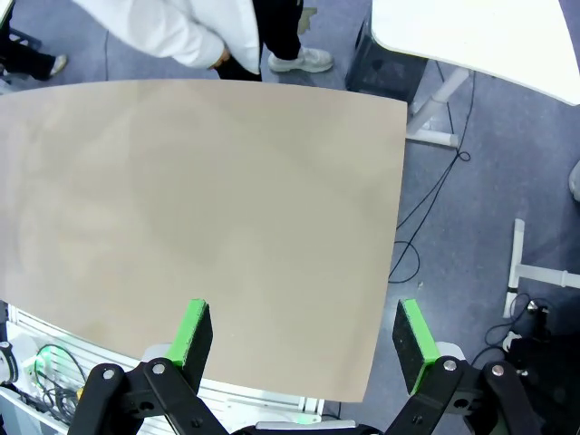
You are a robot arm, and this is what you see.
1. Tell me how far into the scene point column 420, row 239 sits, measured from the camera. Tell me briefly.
1.45 m or so.
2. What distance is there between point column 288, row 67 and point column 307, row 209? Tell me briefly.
Roughly 1.10 m in a straight line.
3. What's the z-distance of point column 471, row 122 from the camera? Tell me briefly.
I'd estimate 1.44 m.
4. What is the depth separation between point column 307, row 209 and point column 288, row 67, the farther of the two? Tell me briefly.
About 0.84 m.
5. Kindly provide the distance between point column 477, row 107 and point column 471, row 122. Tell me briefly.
I get 0.10 m.
